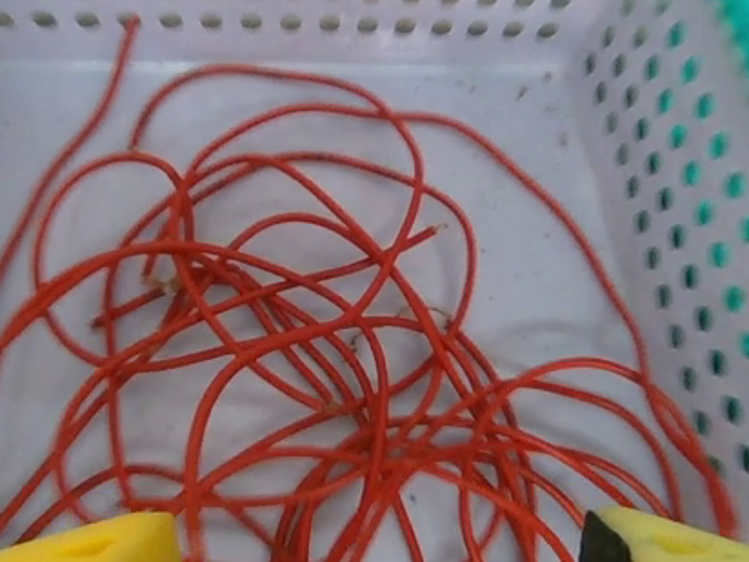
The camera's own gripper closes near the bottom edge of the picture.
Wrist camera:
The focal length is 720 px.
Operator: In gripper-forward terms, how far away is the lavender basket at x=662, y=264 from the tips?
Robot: 15.5 cm
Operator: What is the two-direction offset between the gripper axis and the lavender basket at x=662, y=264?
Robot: Right by 9.9 cm, down by 2.8 cm
